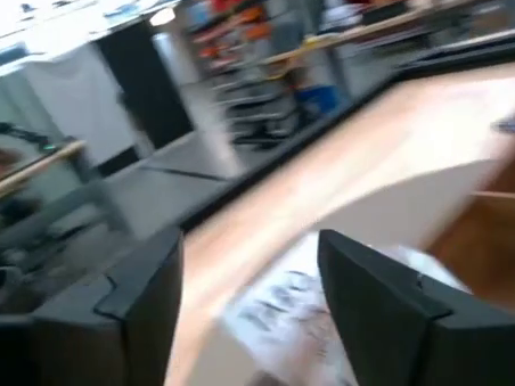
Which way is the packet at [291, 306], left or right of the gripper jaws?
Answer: right
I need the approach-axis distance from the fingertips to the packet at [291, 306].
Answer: 0.019 m
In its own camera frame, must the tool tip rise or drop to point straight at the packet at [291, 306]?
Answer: down
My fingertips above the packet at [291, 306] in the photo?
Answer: yes
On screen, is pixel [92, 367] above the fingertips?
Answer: no
